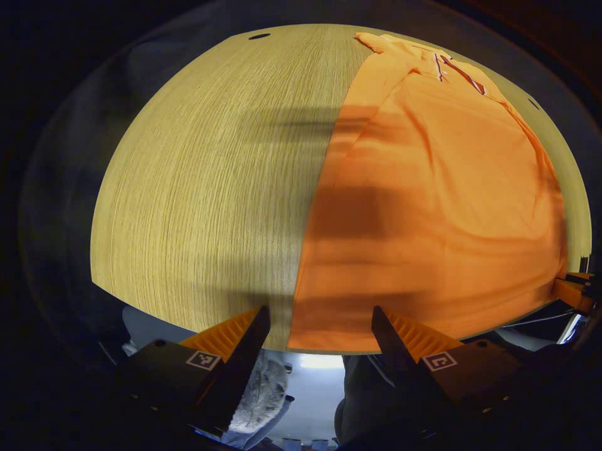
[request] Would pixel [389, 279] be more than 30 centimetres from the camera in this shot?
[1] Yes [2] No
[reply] [2] No
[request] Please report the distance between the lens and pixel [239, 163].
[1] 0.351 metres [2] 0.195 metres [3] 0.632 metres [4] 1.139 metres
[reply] [2] 0.195 metres
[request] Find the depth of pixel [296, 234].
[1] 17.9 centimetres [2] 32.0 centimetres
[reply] [1] 17.9 centimetres
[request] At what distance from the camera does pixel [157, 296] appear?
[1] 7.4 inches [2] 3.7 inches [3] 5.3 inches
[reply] [1] 7.4 inches
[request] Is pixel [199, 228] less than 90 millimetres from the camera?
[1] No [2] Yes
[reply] [1] No
